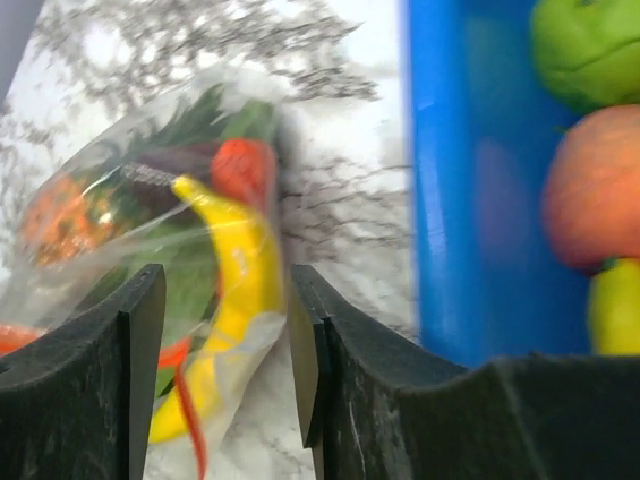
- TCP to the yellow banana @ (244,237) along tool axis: 2.8 inches
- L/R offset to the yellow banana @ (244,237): right by 0.2 inches
